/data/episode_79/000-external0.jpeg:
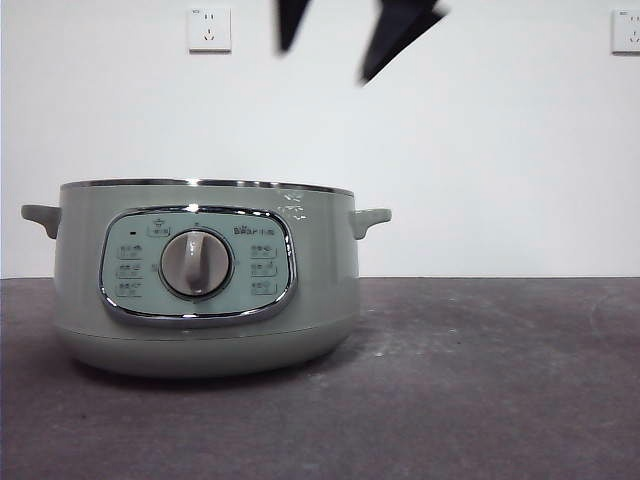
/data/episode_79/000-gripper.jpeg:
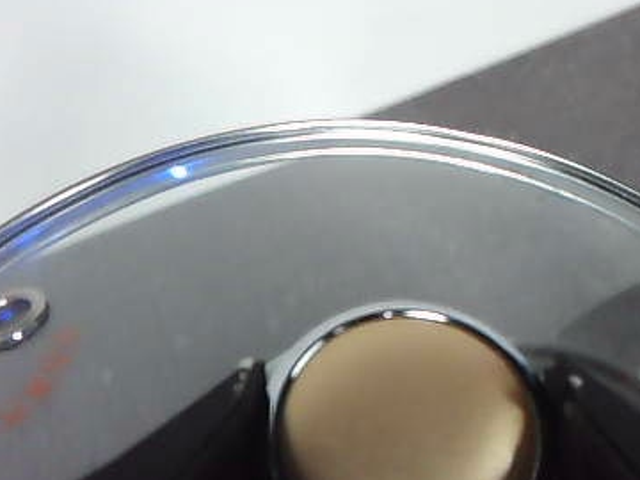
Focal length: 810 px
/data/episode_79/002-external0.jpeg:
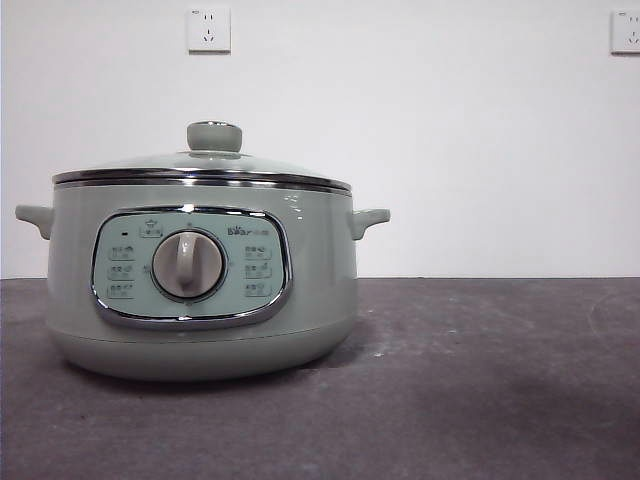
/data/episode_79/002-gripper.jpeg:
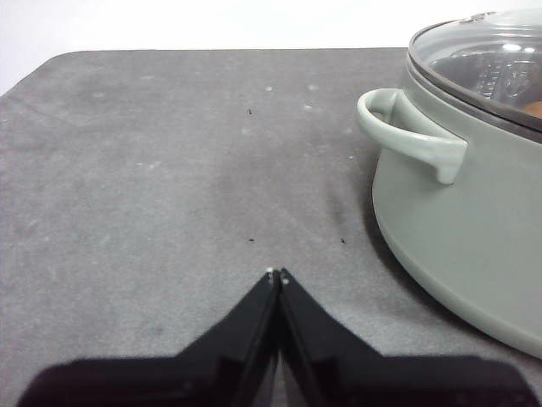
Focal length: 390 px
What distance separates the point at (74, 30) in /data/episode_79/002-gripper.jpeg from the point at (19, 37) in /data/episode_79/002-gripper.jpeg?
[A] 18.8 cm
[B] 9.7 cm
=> [B] 9.7 cm
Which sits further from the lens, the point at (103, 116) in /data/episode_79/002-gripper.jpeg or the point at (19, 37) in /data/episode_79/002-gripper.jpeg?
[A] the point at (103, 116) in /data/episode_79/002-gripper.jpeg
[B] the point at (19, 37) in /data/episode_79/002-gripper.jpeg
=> [B] the point at (19, 37) in /data/episode_79/002-gripper.jpeg
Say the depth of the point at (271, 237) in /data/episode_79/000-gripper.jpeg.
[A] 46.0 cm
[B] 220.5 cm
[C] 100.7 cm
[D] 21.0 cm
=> [D] 21.0 cm
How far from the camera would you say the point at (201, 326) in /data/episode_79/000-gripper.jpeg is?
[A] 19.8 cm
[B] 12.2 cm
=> [A] 19.8 cm
